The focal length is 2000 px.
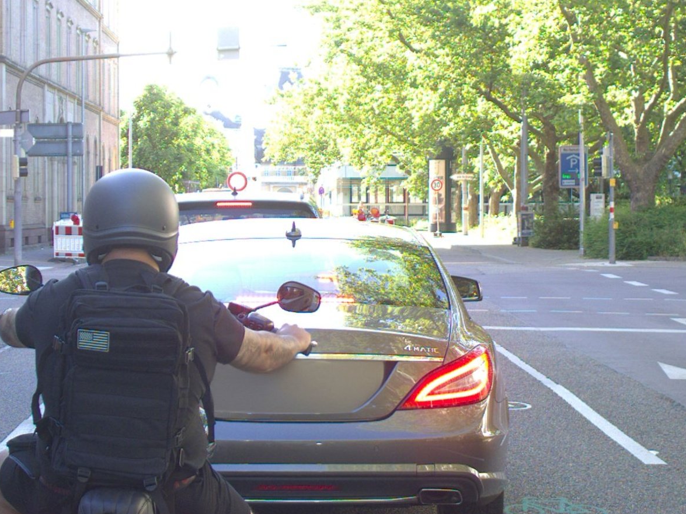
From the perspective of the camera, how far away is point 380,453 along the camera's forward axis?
7853 millimetres

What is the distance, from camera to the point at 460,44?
7239cm

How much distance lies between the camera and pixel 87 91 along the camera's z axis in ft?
254

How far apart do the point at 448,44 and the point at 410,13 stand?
4.53 m

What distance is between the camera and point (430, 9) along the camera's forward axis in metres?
75.3

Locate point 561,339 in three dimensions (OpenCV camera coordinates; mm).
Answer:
(2505, 943, 22981)

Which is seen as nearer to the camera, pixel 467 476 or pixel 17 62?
pixel 467 476

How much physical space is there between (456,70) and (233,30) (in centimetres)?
2242

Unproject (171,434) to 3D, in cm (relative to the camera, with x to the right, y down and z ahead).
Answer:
(-42, 43, 487)

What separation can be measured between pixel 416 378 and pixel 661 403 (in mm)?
7912

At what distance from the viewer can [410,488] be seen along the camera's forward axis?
26.3 ft

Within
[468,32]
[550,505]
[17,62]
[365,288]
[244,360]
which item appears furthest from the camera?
[468,32]

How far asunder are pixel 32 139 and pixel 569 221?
65.0 ft

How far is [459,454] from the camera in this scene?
7.90 m

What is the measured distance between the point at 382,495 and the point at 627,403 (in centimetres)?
796

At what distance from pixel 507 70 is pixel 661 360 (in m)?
50.2

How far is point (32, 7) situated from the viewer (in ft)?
208

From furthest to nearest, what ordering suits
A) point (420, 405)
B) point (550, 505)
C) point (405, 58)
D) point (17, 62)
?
point (405, 58) → point (17, 62) → point (550, 505) → point (420, 405)

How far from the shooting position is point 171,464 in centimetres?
496

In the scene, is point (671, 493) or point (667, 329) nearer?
point (671, 493)

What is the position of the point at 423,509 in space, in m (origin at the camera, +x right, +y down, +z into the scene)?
(0.32, 1.00, 7.96)

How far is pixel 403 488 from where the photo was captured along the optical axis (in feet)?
25.7

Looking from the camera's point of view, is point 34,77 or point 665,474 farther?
point 34,77
